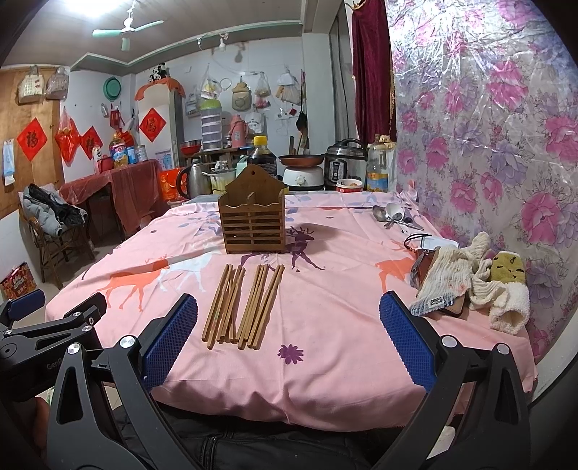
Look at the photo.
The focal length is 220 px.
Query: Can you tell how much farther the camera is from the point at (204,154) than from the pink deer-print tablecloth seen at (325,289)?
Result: 187.1 centimetres.
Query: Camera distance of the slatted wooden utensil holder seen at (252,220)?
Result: 49.8 centimetres.
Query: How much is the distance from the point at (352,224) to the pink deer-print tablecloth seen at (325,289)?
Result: 31.9 centimetres.
